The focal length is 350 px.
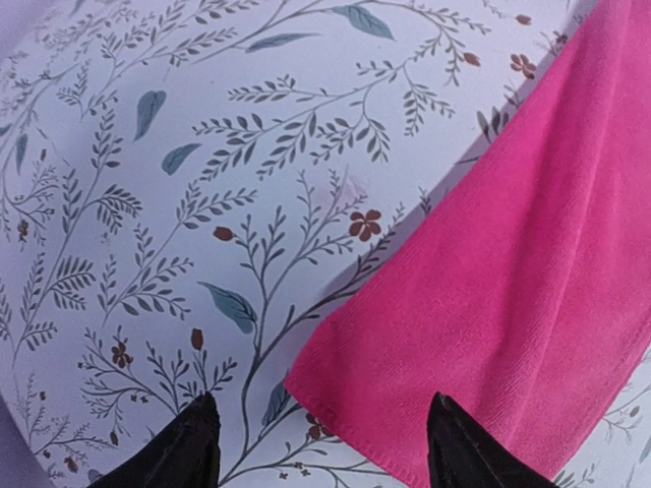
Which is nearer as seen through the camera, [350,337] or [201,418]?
[201,418]

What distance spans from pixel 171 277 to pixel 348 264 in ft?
0.273

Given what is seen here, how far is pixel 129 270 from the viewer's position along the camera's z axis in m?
0.156

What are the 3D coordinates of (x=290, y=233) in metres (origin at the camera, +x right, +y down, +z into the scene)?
(-0.014, -0.003, 0.152)

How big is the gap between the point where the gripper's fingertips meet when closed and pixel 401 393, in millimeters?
49

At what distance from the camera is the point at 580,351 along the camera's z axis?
0.409ft

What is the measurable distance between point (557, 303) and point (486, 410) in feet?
0.177

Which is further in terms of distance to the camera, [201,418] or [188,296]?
[188,296]

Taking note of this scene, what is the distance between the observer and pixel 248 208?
15.5cm

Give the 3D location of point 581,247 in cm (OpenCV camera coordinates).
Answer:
(12.1, 0.4, 13.1)

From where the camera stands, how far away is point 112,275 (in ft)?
0.515

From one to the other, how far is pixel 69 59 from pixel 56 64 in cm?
1.5

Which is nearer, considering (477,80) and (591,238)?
(591,238)

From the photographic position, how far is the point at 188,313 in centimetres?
15.1

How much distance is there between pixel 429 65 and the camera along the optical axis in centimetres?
15.7

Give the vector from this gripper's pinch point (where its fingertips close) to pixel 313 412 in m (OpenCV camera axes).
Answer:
(-0.004, 0.018, 0.035)

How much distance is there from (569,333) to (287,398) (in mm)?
131

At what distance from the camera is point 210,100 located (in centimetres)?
16.5

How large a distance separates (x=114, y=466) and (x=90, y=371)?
5.7 centimetres

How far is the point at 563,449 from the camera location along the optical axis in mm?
120

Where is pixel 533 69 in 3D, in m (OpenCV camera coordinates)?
(0.117, -0.094, 0.152)

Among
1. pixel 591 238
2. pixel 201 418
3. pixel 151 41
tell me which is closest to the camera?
pixel 201 418

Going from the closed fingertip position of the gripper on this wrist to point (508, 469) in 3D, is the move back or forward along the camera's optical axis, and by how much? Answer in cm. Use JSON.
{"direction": "back", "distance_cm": 4.0}

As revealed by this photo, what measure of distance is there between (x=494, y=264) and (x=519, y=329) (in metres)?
0.030

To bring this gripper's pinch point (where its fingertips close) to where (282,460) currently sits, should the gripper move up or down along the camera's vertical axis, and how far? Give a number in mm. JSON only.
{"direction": "down", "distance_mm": 50}

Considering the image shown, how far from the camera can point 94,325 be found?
0.506 feet

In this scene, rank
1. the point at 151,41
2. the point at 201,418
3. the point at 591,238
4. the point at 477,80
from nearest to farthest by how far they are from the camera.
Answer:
the point at 201,418, the point at 591,238, the point at 477,80, the point at 151,41
